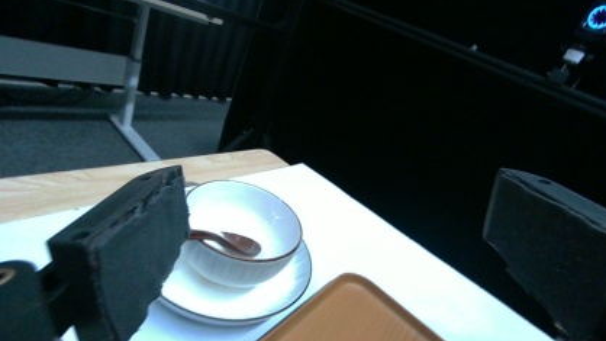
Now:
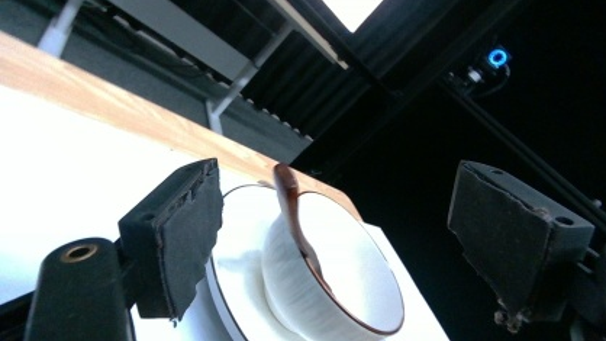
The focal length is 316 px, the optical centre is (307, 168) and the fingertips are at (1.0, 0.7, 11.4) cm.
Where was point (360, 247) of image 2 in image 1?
[259, 204]
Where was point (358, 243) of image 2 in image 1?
[259, 200]
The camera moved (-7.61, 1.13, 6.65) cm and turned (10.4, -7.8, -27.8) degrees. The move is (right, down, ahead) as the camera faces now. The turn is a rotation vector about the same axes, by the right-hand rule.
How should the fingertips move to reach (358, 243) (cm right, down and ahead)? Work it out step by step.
Match in image 1: (259, 200)
Lens distortion: small
With the camera's turn undone = (259, 200) rotated by (-10.4, 7.8, 27.8) degrees = (277, 240)
Parallax in x = 277 − 358 = -81 px
Pixels from centre = 277 − 307 = -30 px
Depth = (focal length × move right − pixels from centre × move ahead) ÷ parallax = (316 × (-7.61) − (-30) × 6.65) ÷ (-81) = (-2404.76 − (-199.5)) ÷ (-81) = -2205.26 ÷ (-81) = 27.2 cm
Right of the camera = (x − centre x) × depth ÷ focal length = (358 − 307) × 27.2 ÷ 316 = 4.4 cm
Down from the camera = (y − centre y) × depth ÷ focal length = (243 − 168) × 27.2 ÷ 316 = 6.5 cm
From the fingertips = (right, down, depth) − fingertips = (4.4, 6.5, 27.2) − (1.0, 0.7, 11.4) = (3.4, 5.8, 15.8) cm
If I closed now, would that point be between the fingertips? no
